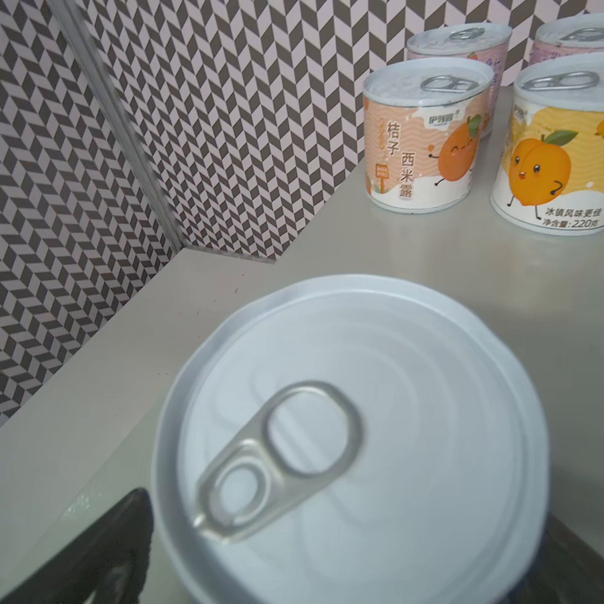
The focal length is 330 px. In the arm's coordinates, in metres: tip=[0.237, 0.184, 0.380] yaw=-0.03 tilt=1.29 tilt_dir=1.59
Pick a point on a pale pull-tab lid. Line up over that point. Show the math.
Pale pull-tab lid: at (576, 80)
Where the gripper would land: (313, 513)
Error right in the picture ≈ 0.137 m
Error up in the picture ≈ 0.157 m
Picture right, in the arm's axes = (cos(yaw), sin(yaw)) = (cos(-0.03), sin(-0.03)) = (1.000, -0.030)
Picture up, in the arm's axes = (-sin(yaw), cos(yaw)) = (0.030, 1.000)
Move = error right · picture right + error up · picture up = 0.137 · (1.000, -0.030) + 0.157 · (0.030, 1.000) = (0.142, 0.153) m
New position = tip + move = (0.237, 0.184) + (0.142, 0.153) = (0.379, 0.337) m
Length of the move = √(0.142² + 0.153²) = 0.209 m
Lined up before the move (within 0.02 m)? 0.209 ≥ 0.02, so no
